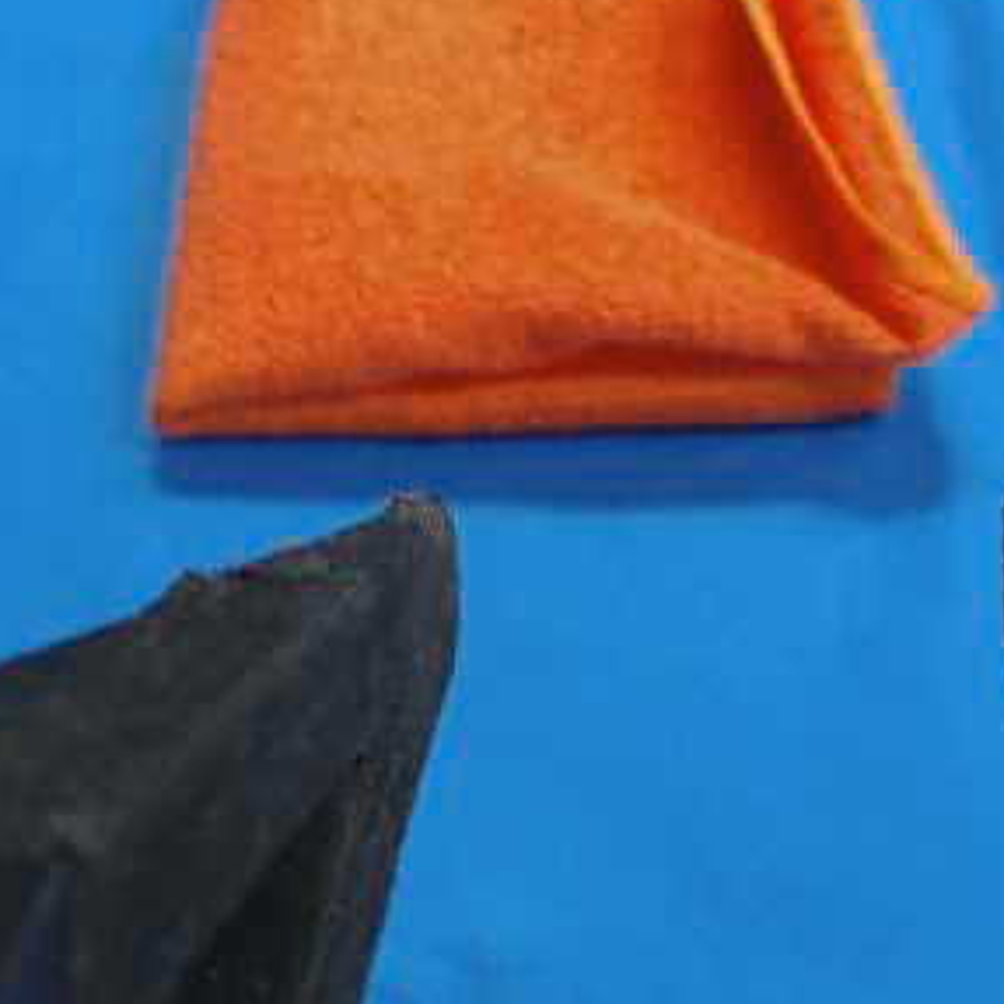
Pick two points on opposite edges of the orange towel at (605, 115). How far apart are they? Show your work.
Actual size ≈ 13.5 cm
Opposite edges: (198, 129), (897, 106)
Size in pixels = √((897 - 198)² + (129 - 106)²) = 699 px
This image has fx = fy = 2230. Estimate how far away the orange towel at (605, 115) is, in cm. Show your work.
Depth = focal length · actual size / size in pixels = 2230 · 13.5 / 699 = 43.1 cm
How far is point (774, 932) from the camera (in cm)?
34.5
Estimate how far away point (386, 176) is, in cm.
42.4
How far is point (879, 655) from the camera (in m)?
0.38
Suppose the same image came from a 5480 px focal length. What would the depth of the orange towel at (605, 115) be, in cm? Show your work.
Depth = focal length · actual size / size in pixels = 5480 · 13.5 / 699 = 105.8 cm
